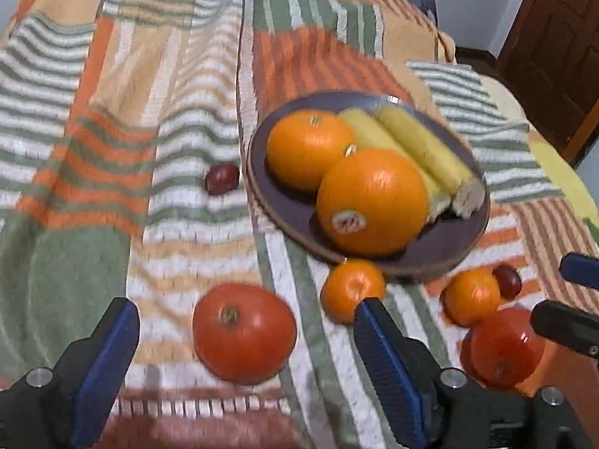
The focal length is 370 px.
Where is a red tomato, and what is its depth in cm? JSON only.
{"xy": [245, 331], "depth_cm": 15.7}
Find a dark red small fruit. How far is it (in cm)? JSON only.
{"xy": [510, 282], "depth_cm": 20.9}
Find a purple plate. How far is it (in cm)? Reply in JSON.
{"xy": [443, 244], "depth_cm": 23.0}
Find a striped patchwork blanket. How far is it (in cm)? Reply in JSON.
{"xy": [47, 192], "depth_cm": 21.9}
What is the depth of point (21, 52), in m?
0.30
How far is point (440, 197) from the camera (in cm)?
22.6
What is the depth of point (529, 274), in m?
0.23
